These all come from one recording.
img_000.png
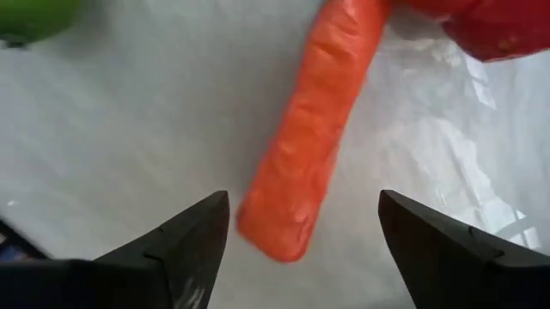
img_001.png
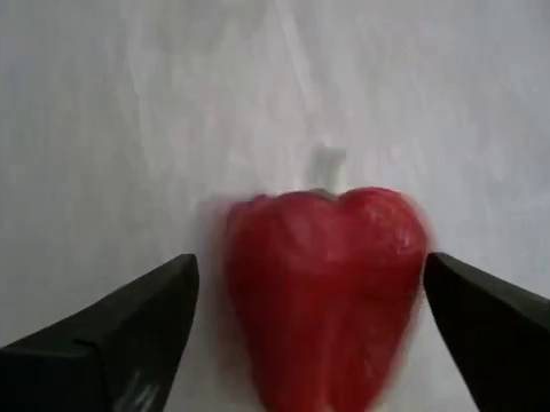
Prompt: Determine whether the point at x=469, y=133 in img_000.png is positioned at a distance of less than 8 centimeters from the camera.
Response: Nope.

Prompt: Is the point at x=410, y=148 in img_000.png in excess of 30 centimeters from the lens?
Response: Nope.

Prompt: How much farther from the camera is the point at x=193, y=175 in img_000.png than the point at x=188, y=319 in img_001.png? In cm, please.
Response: 6.2 centimeters.

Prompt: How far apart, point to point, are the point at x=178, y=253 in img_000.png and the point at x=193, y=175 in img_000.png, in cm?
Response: Approx. 10.0 centimeters.

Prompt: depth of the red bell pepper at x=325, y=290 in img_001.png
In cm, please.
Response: Approx. 10.7 centimeters.

